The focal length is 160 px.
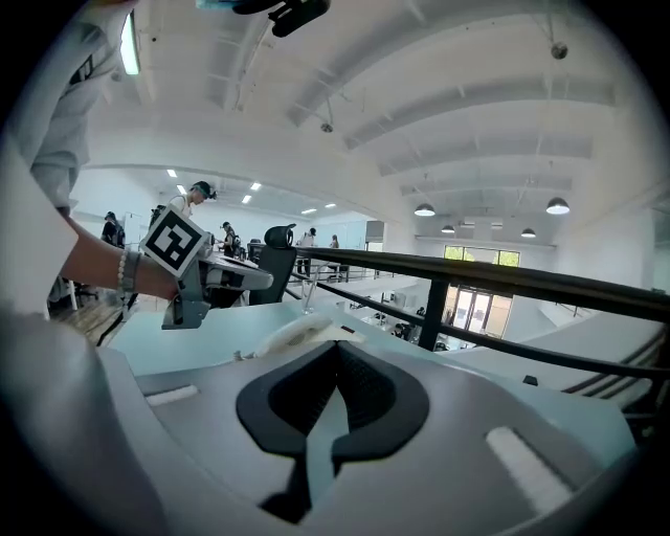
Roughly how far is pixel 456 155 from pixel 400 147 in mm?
1433

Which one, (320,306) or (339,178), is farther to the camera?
(339,178)

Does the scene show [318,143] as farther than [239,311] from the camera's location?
Yes

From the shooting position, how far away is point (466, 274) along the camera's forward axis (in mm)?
392

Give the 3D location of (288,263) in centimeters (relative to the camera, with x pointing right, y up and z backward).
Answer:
(-28.2, 0.8, -87.9)

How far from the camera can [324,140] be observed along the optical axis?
3261mm

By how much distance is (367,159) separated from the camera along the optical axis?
4.145 metres

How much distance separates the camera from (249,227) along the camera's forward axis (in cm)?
549.1

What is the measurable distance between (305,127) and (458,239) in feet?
19.895

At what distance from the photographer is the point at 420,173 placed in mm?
4072

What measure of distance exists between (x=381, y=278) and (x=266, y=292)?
5.060 metres

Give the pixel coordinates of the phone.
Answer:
[298,333]

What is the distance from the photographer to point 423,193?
4.792 meters

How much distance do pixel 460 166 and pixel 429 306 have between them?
190.32 inches

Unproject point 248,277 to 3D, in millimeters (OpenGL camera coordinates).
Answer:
(-129, -19, -212)

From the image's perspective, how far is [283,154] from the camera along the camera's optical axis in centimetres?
286.3

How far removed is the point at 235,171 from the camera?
240.3 cm

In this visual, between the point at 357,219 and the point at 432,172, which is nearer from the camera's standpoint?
the point at 432,172
